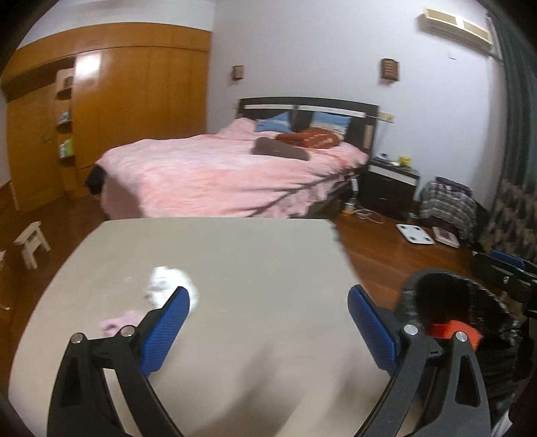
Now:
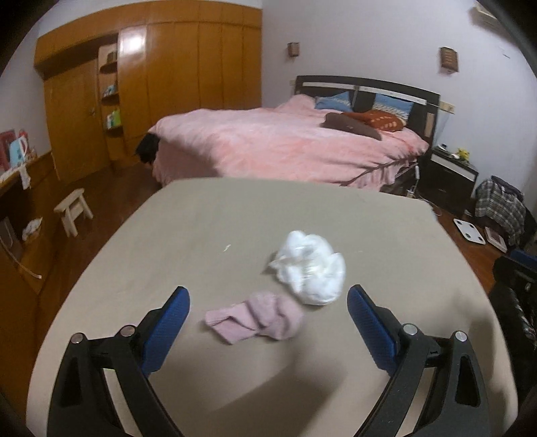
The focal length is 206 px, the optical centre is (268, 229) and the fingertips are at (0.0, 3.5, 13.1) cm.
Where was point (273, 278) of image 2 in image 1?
[148, 300]
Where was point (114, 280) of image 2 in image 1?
[58, 305]
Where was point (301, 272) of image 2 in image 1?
[161, 296]
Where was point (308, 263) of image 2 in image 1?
[164, 290]
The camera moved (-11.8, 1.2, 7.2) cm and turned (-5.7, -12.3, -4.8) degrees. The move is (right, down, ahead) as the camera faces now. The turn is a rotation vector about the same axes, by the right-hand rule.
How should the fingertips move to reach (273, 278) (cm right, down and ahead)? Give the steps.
Same point in image 1: (148, 300)
Lens distortion: too large to triangulate
Estimated depth ≈ 20.6 cm
Right of the camera = (x − centre x) × depth ÷ focal length = (273 − 268) × 20.6 ÷ 206 = 0.5 cm
Down from the camera = (y − centre y) × depth ÷ focal length = (278 − 229) × 20.6 ÷ 206 = 4.9 cm
Offset = (right, down, depth) − fingertips = (0.5, 4.9, 20.6) − (0.0, 3.5, 13.1) = (0.5, 1.4, 7.5) cm
Between the fingers? no
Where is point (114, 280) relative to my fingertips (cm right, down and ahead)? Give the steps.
Same point in image 1: (58, 305)
Lens distortion: too large to triangulate
Estimated depth ≈ 19.1 cm
Right of the camera ≈ -18.5 cm
Down from the camera ≈ 6.1 cm
Offset = (right, down, depth) − fingertips = (-18.5, 6.1, 19.1) − (0.0, 3.5, 13.1) = (-18.5, 2.6, 6.0) cm
Between the fingers? no
